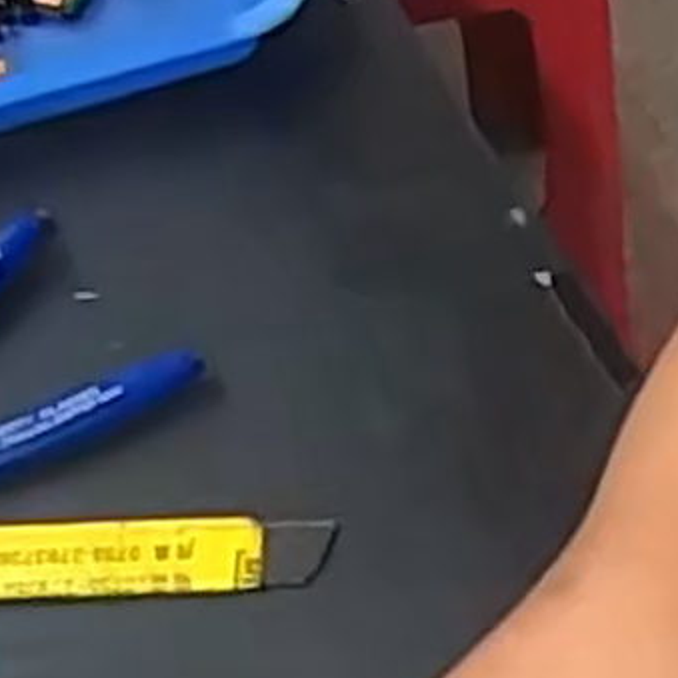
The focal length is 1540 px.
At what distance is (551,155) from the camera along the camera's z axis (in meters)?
1.079

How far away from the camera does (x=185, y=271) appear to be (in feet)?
1.475

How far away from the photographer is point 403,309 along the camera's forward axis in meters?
0.440

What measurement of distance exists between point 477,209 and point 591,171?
0.665 meters

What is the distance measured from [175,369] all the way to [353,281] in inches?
2.51

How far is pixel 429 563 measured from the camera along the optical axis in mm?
385

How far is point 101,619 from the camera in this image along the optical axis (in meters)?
0.382

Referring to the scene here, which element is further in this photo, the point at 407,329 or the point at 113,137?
the point at 113,137

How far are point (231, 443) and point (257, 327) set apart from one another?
0.143ft

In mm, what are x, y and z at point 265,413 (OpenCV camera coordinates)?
(-20, 20, 419)

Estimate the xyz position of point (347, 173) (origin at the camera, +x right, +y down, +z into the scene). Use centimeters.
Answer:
(0.2, -5.1, 47.0)

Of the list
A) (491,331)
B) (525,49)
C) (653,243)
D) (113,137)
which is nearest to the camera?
(491,331)

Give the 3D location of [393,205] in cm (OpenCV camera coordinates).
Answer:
(1.6, -4.0, 46.1)

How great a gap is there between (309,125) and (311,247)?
0.050m

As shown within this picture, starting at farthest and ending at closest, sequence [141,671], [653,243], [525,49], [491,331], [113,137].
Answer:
1. [653,243]
2. [525,49]
3. [113,137]
4. [491,331]
5. [141,671]

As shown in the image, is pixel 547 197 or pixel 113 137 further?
pixel 547 197

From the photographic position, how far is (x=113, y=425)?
0.410 metres

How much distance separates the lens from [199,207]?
46.7 cm

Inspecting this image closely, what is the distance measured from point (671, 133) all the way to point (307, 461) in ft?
3.470

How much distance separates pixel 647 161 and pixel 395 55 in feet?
2.993

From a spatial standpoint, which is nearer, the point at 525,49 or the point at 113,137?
the point at 113,137

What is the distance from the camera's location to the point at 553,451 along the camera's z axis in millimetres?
399

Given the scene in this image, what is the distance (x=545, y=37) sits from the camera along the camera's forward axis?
1.008 metres
